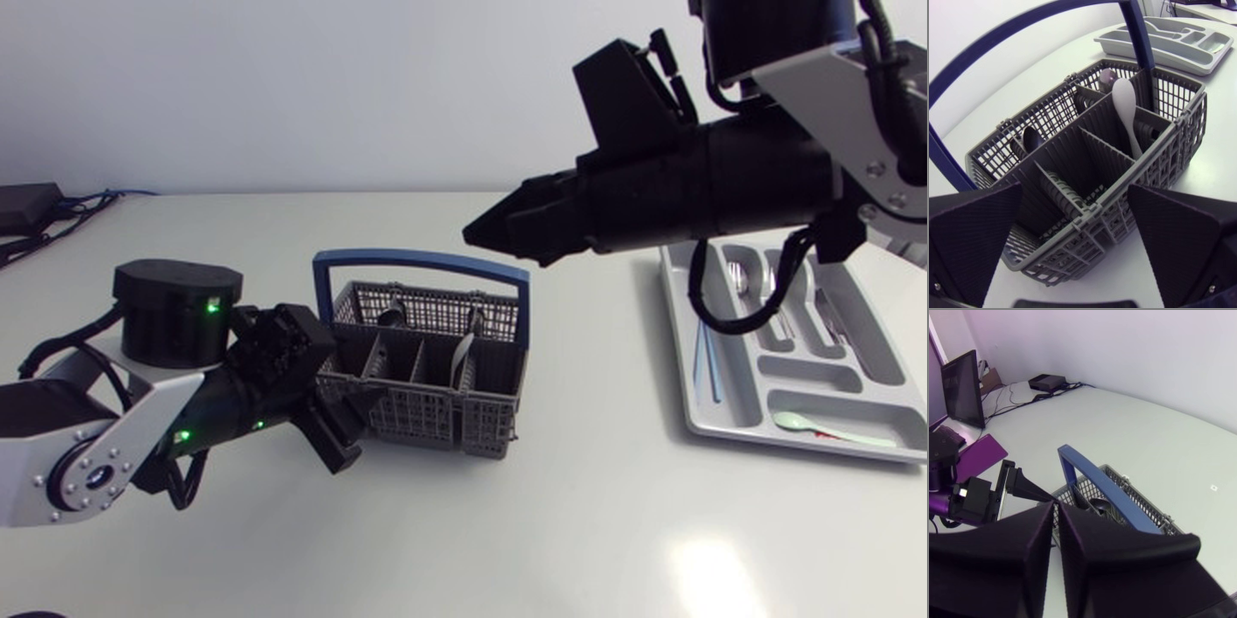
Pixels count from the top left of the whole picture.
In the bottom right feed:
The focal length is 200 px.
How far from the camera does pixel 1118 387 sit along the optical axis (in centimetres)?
84.2

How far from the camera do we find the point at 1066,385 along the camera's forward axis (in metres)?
0.998

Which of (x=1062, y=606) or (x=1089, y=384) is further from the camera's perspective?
(x=1089, y=384)

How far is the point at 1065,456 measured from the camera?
0.903 feet

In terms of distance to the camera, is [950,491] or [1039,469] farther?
[1039,469]

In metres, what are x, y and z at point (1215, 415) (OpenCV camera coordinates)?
(0.461, -0.156, 0.559)

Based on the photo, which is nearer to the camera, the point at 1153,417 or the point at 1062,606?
the point at 1062,606

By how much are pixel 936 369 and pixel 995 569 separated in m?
4.618

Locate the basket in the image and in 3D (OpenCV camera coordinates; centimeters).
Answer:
(1126, 503), at (4.4, 3.9, 19.1)

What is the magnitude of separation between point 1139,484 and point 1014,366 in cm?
155.3

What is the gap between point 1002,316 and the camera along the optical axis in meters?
1.129

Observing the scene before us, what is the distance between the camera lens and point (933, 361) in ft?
9.265

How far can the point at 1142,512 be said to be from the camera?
0.593 ft

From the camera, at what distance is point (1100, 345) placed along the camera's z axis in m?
0.750

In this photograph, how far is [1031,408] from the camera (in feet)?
2.999

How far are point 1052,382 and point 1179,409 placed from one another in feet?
2.137

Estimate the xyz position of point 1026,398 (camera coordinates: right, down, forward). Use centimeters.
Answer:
(-30.8, -36.2, 102.9)

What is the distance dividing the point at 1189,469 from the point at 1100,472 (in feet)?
1.149
